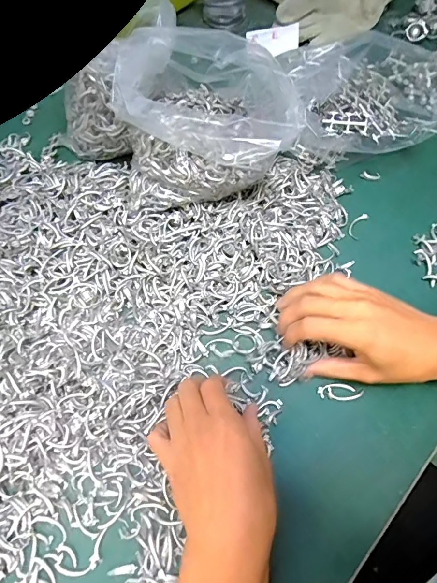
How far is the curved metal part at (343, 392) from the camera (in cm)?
32.8
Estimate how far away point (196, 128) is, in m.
0.340
